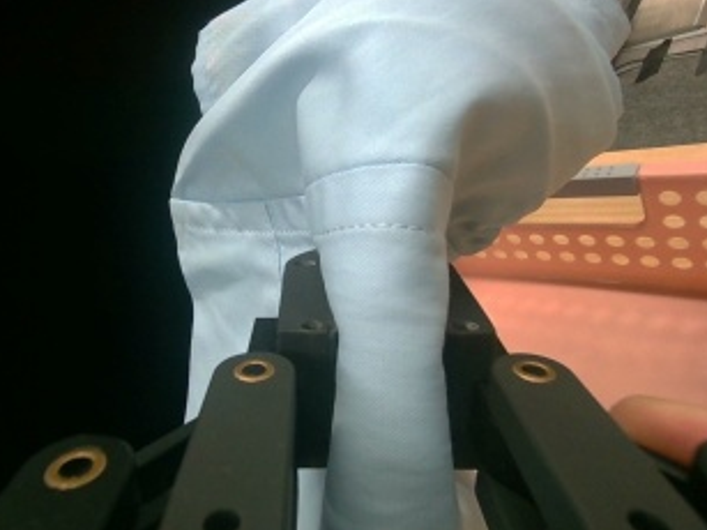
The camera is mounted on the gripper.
Which is nearer in depth, the spot at column 383, row 74 or the spot at column 641, row 58?
Depth-wise, of the spot at column 383, row 74 and the spot at column 641, row 58, the nearer is the spot at column 383, row 74.
What's the depth to the spot at column 689, row 245?
The spot at column 689, row 245 is at a depth of 26.4 centimeters.
Distance of the spot at column 295, row 284 relative to the spot at column 694, row 123?
A straight line from the spot at column 694, row 123 to the spot at column 295, row 284 would be 145.7 centimeters long.
More than 11 centimeters between the camera and the spot at column 470, row 309? Write 1 for yes and 0 for no.
0
Estimate depth: the spot at column 295, row 284.
Relative to the camera, the spot at column 295, row 284 sits at a depth of 9.1 centimeters.
The spot at column 480, row 56 and the spot at column 694, row 123: which of them is farther from the lens?
Of the two, the spot at column 480, row 56 and the spot at column 694, row 123, the farther is the spot at column 694, row 123.
Kindly provide the distance between the spot at column 383, row 74 and the spot at column 480, row 56.
Going straight from the spot at column 383, row 74 to the spot at column 480, row 56 covers 1.6 centimeters.
Between the spot at column 641, row 58 and the spot at column 470, row 309, how far is it?
The distance of the spot at column 470, row 309 from the spot at column 641, row 58 is about 173.5 centimeters.
